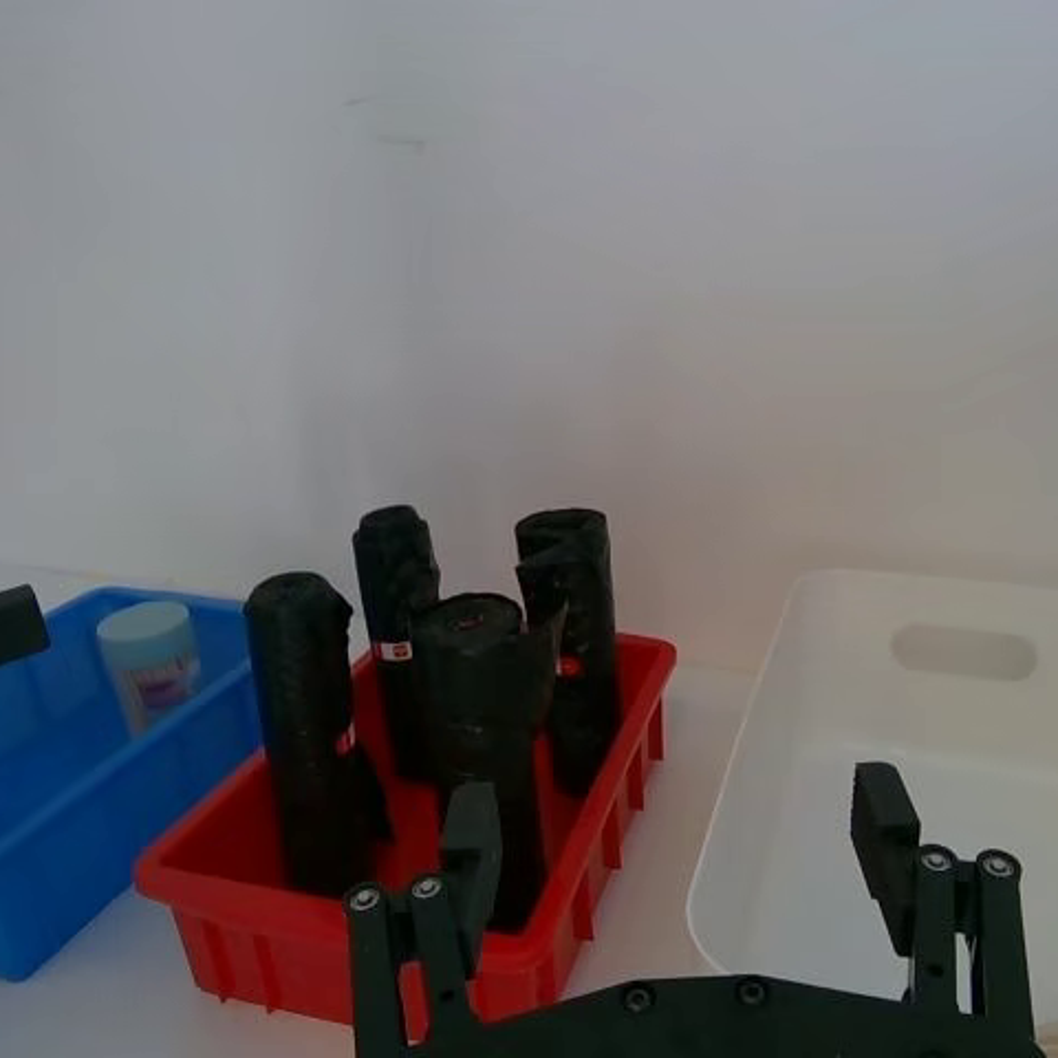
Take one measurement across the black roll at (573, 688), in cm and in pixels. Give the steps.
True size ≈ 15.9 cm
Edges: (560, 509), (581, 795)
Apparent size = sqrt((581 - 560)^2 + (795 - 509)^2) = 287 px
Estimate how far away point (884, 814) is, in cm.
14.8
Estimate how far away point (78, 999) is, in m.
0.371
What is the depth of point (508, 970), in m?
0.307
